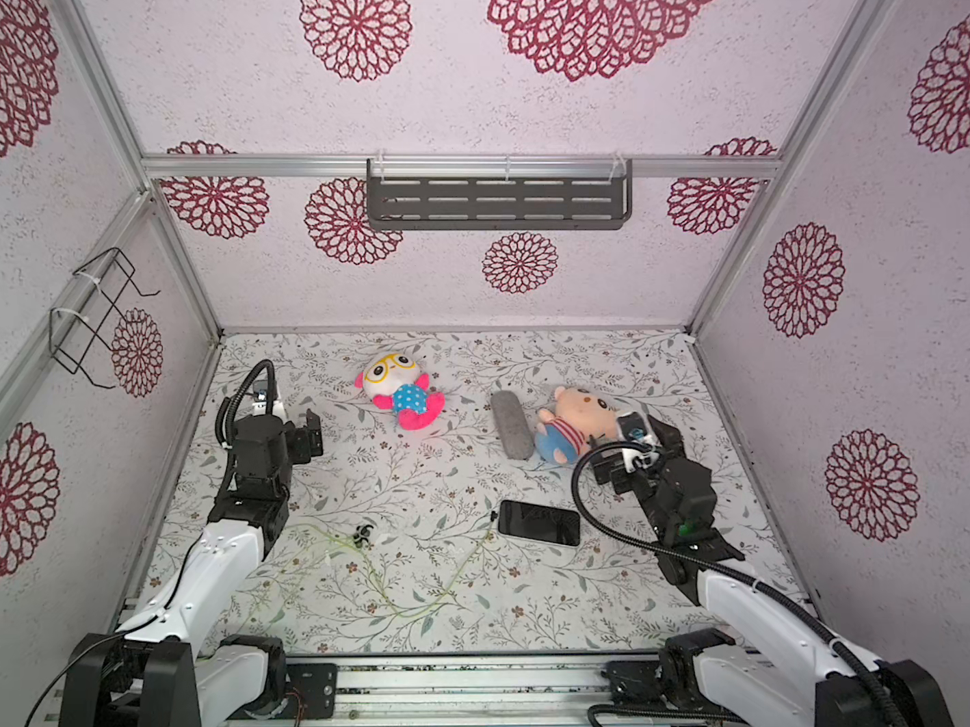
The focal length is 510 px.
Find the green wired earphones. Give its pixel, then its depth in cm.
(361, 537), 89.8 cm
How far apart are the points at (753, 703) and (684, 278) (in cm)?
88.4
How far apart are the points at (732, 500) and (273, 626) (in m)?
0.845
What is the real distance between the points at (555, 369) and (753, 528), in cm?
48.5
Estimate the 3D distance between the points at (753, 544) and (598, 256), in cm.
64.5
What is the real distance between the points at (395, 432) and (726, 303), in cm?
81.6
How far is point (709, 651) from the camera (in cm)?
65.1
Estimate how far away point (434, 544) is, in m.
0.904
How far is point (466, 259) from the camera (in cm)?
113.7
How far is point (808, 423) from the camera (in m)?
0.920
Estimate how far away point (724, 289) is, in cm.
116.0
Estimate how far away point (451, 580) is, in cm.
85.4
